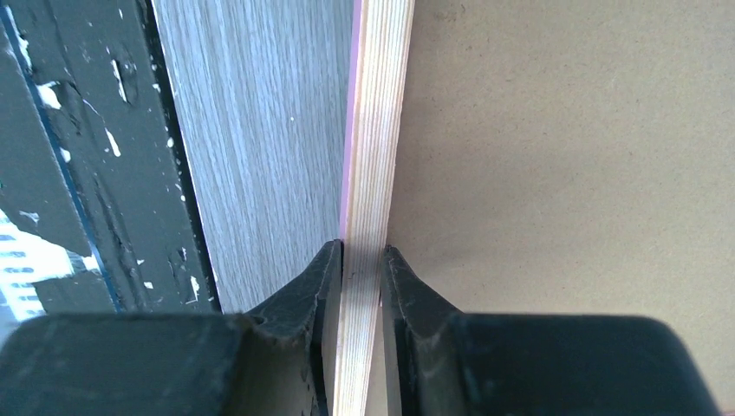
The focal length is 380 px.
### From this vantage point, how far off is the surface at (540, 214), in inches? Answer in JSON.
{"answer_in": 8.1}

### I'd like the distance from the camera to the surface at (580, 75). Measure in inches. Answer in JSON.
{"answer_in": 7.0}

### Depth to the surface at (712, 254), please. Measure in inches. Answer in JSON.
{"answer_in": 8.7}

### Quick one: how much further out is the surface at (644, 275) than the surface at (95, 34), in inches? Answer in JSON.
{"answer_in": 2.2}

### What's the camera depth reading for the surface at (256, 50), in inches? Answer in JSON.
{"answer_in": 6.9}

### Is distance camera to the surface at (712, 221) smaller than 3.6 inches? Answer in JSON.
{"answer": false}

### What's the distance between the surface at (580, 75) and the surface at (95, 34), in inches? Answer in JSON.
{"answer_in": 9.0}

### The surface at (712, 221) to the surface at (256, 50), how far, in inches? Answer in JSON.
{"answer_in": 10.5}

